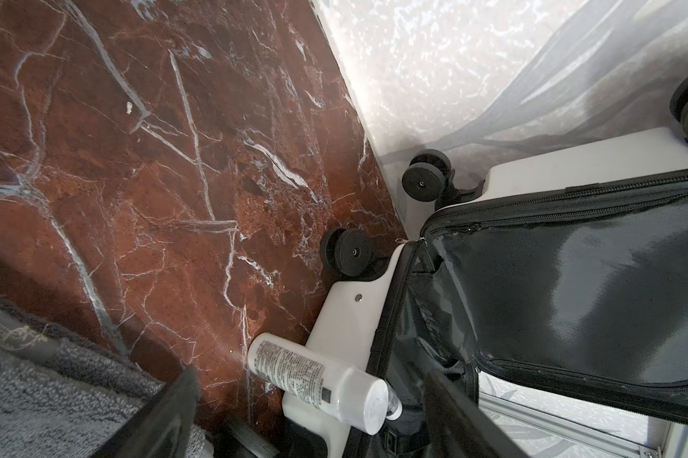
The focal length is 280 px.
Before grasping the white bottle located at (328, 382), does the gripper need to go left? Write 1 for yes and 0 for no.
0
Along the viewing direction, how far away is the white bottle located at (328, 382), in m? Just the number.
0.22
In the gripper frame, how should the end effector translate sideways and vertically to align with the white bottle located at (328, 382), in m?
right by 0.02, down by 0.11
